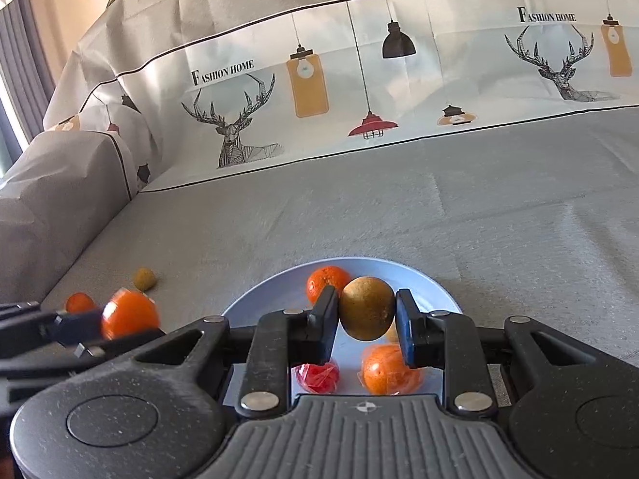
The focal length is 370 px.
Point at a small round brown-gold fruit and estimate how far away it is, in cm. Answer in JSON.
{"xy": [366, 302], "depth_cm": 13.0}
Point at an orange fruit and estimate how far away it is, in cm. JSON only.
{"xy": [129, 311], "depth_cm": 16.4}
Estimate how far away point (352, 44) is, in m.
0.59
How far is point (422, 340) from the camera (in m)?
0.10
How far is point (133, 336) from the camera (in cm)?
15.5
